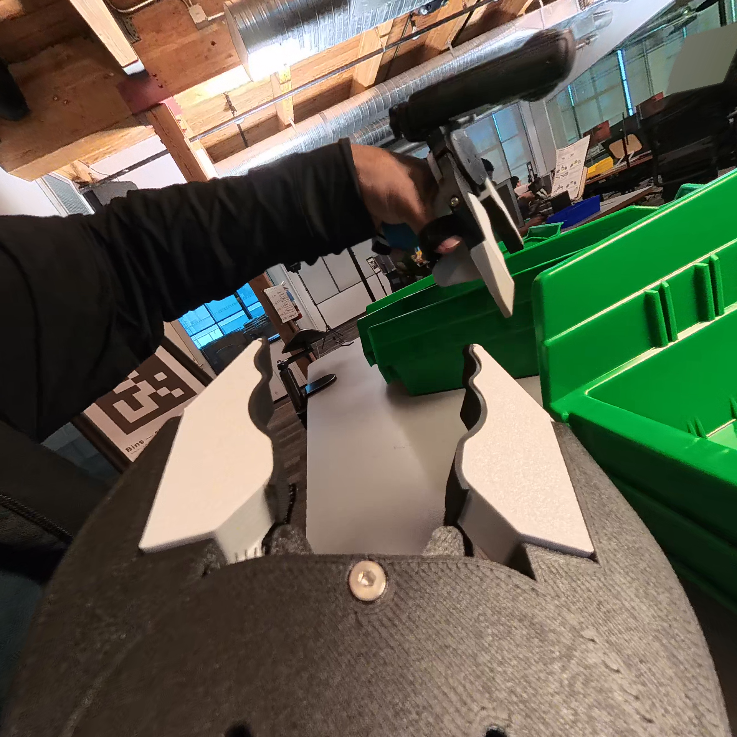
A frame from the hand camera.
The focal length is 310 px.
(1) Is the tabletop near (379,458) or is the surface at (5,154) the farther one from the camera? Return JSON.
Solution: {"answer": "surface at (5,154)"}
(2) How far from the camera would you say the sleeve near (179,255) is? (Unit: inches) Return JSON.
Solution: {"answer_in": 12.1}
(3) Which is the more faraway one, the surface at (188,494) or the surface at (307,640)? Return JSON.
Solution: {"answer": "surface at (188,494)"}
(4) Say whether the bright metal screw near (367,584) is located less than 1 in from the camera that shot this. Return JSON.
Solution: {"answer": false}
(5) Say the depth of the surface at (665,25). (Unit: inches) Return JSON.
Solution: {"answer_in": 183.6}
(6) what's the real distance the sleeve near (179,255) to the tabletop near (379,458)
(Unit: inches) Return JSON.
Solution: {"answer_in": 11.1}
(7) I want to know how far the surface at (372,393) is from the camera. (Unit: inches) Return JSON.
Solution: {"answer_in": 17.6}
